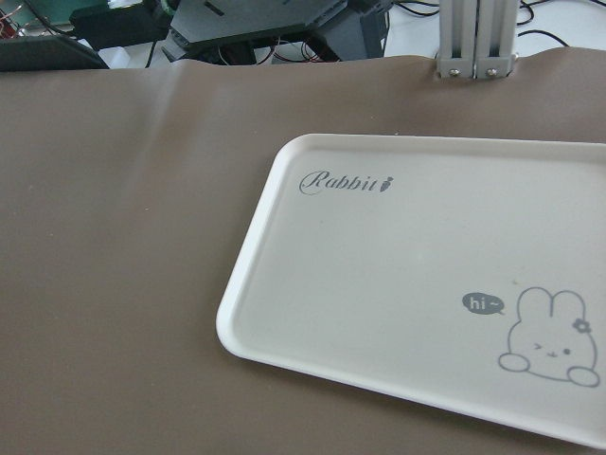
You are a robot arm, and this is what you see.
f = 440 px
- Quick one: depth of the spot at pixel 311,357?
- 13.4 in
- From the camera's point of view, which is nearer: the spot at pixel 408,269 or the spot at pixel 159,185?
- The spot at pixel 408,269
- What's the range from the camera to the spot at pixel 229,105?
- 20.1 in
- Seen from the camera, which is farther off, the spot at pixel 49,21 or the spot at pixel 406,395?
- The spot at pixel 49,21
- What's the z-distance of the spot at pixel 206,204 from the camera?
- 17.6 in
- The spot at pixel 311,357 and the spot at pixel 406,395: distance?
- 3.0 in
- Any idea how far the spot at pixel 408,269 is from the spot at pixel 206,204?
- 8.5 in
